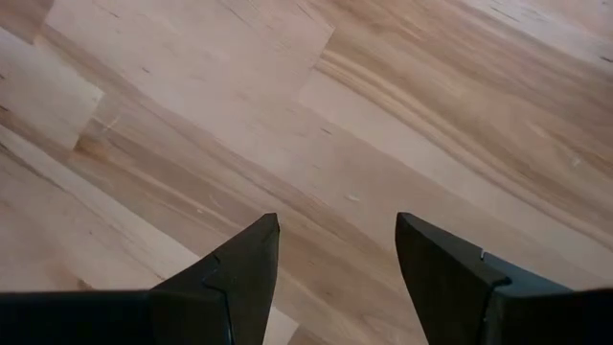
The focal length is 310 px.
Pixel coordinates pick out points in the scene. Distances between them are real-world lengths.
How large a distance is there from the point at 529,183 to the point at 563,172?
14mm

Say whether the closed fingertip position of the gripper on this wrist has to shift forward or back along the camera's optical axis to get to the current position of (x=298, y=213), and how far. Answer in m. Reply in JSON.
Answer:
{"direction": "forward", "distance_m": 0.033}

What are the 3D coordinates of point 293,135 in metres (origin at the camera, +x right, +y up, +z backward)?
(-0.009, 0.017, -0.143)

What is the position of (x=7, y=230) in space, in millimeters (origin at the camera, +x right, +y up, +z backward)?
(-159, -30, -160)

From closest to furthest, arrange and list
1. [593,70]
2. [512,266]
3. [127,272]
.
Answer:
1. [512,266]
2. [593,70]
3. [127,272]

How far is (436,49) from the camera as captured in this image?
137 millimetres

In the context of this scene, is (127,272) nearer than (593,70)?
No

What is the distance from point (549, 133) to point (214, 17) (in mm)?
160

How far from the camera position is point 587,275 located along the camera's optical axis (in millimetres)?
127

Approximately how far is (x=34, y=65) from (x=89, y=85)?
0.112ft

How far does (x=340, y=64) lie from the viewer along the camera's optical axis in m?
0.141

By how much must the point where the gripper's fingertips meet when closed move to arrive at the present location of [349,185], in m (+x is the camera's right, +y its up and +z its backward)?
(0.006, 0.013, -0.031)

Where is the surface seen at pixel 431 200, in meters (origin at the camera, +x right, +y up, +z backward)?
(0.052, -0.013, -0.136)

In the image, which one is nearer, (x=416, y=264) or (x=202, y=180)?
(x=416, y=264)

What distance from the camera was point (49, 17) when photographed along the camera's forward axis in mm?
159

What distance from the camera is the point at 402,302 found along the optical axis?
5.36 inches

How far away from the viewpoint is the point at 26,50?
0.161m

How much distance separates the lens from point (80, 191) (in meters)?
0.156

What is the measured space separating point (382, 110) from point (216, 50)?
0.084m

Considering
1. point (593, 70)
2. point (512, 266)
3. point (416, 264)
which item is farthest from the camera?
point (593, 70)

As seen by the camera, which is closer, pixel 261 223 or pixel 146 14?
pixel 261 223

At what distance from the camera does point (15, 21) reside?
0.162 metres

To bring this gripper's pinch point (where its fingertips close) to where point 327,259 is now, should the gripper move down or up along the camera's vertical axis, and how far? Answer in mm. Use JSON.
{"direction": "down", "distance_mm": 21}

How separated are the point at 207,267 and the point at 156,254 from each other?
10.2 cm

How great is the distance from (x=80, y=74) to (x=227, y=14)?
82 mm

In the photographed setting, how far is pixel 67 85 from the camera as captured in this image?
158 mm

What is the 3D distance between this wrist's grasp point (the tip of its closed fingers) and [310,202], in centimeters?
3.5
